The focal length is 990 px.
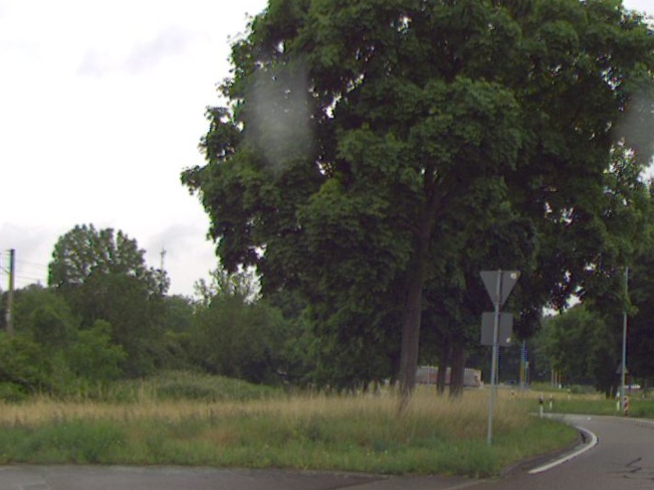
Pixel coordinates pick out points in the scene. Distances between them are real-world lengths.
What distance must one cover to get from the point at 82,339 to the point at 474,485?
57144mm

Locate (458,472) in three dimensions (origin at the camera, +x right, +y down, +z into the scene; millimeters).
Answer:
(2127, 3535, 15664)

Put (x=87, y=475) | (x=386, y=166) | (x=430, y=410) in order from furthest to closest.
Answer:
(x=430, y=410) → (x=386, y=166) → (x=87, y=475)

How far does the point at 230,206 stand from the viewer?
68.6 feet

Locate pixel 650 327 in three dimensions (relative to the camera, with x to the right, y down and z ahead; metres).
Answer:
(20.36, 4.97, 61.41)

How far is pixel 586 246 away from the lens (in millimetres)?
31257

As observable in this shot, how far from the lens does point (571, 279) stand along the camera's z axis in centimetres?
3469

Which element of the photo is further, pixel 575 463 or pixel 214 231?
pixel 214 231

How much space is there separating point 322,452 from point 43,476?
508 cm

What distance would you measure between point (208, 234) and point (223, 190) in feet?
4.93

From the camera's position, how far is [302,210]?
1870 cm

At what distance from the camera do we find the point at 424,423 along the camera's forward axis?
1976cm

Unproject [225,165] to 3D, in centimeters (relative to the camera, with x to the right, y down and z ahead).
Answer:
(-208, -155, 2073)

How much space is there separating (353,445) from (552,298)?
64.7 ft

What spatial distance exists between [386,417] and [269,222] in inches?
191

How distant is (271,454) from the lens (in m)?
15.6

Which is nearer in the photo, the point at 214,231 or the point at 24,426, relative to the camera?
the point at 24,426

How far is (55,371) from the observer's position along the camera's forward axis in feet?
215

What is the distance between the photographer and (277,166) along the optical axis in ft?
62.6

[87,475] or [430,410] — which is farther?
[430,410]

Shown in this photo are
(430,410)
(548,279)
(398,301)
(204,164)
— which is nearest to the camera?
(204,164)

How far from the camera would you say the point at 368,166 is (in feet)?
59.1

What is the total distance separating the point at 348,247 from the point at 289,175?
1.76 meters
